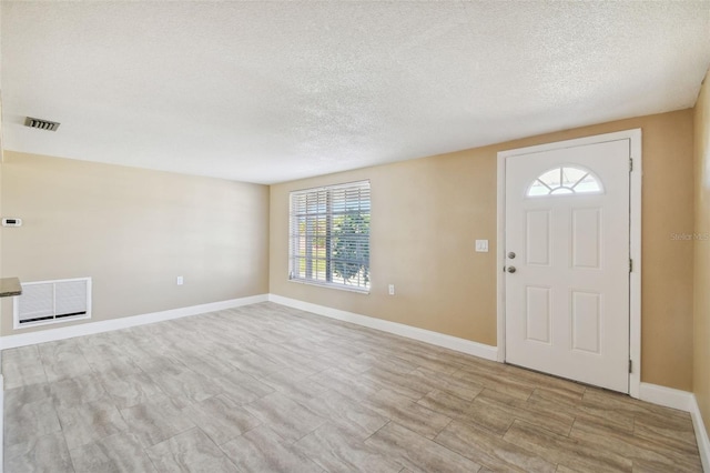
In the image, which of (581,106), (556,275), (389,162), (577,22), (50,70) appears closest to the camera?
(577,22)

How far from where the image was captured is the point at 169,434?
209 cm

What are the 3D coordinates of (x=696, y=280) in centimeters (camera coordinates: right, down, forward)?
(250, 32, 227)

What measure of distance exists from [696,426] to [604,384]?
1.92 ft

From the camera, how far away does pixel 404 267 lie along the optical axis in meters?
4.12

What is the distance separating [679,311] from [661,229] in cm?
64

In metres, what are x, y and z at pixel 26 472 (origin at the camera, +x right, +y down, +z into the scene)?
(-1.86, 1.33, 1.75)

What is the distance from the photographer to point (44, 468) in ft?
5.87

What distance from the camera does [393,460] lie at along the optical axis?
1.85 m

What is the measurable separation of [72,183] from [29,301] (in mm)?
1517

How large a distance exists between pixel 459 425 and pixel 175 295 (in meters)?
4.51

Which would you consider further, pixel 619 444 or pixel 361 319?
pixel 361 319

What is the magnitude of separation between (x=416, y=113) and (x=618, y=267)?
7.05ft

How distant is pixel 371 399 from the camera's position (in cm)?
253

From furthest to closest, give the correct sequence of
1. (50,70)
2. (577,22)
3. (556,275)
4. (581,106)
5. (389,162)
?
(389,162)
(556,275)
(581,106)
(50,70)
(577,22)

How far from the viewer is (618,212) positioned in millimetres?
2631

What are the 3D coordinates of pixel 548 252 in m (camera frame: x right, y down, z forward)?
(1.86, 0.15, 2.98)

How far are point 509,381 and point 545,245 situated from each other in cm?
132

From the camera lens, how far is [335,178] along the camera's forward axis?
498 cm

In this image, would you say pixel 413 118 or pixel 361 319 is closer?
pixel 413 118

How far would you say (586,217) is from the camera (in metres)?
2.77

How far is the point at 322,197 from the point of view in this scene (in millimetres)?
5277

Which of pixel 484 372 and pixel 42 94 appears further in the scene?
pixel 484 372
